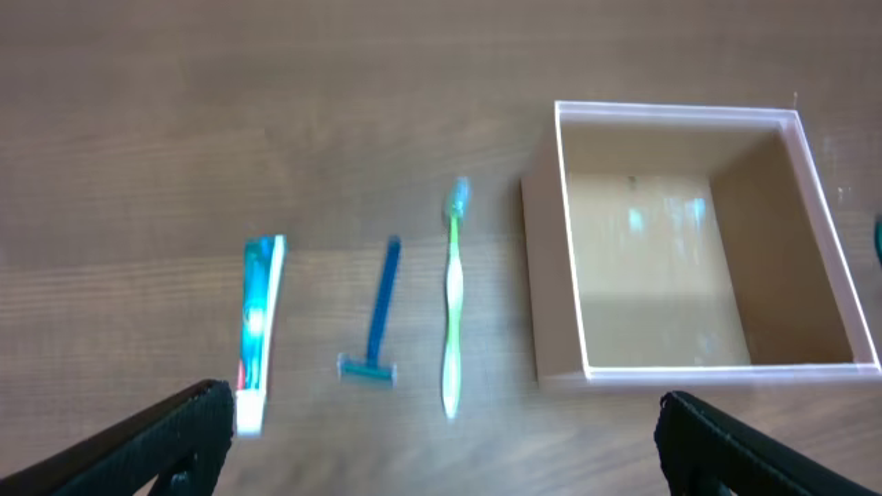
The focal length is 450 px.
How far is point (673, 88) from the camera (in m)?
0.456
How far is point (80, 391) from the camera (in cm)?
32.3
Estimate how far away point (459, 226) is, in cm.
38.8
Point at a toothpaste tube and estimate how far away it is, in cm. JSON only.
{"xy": [265, 248], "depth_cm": 36.2}
